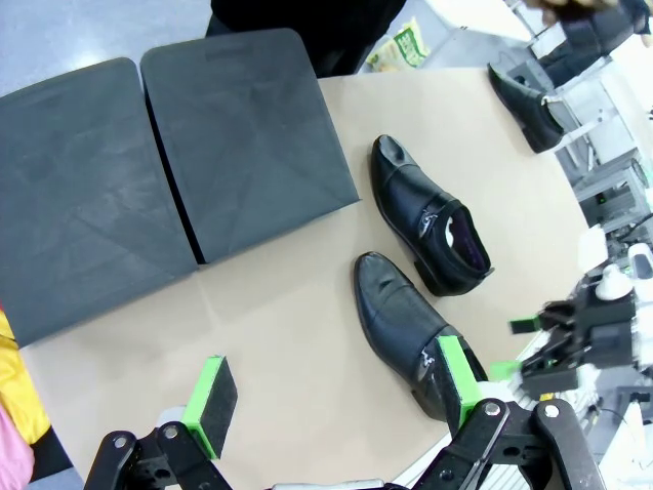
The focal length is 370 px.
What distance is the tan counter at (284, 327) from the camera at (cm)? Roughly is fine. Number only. 45
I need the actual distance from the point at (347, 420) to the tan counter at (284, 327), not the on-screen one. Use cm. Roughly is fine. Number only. 15
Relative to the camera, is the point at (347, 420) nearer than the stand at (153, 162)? No
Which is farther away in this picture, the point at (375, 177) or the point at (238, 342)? point at (375, 177)
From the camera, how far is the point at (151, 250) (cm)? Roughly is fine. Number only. 34
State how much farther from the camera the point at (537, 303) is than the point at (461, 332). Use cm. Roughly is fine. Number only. 11
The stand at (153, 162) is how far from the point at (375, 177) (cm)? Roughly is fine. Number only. 33
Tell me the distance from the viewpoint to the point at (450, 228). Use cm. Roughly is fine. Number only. 56
